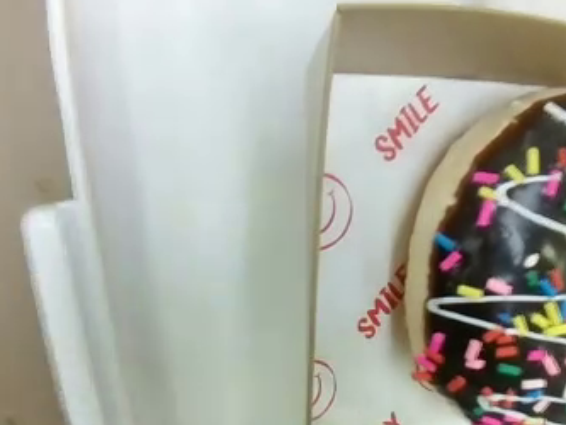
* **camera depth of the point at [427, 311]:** 4.8 inches
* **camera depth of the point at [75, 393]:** 6.5 inches
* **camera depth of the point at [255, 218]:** 7.6 inches
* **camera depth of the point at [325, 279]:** 5.3 inches
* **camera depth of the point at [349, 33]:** 4.6 inches
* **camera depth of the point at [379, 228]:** 5.3 inches
